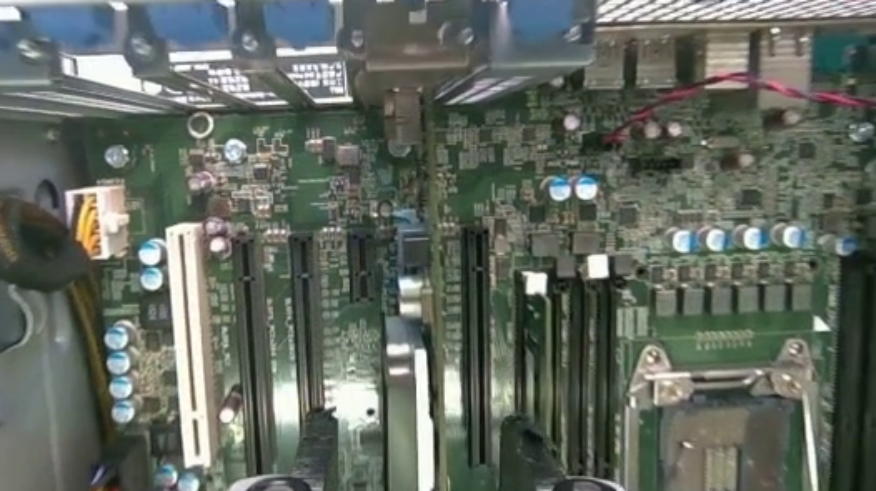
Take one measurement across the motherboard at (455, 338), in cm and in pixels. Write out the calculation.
Physical size ≈ 27.3 cm
Opposite edges: (114, 398), (841, 272)
Size in the image = √((841 − 114)² + (398 − 272)²) = 738 px
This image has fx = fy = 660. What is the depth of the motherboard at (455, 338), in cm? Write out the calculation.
Distance from the camera = focal length × physical size / size in the image = 660 × 27.3 / 738 = 24.4 cm
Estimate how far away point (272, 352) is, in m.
0.242
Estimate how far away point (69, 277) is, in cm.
18.7
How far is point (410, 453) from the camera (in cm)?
17.1
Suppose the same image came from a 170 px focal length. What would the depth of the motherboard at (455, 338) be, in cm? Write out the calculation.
Distance from the camera = focal length × physical size / size in the image = 170 × 27.3 / 738 = 6.3 cm
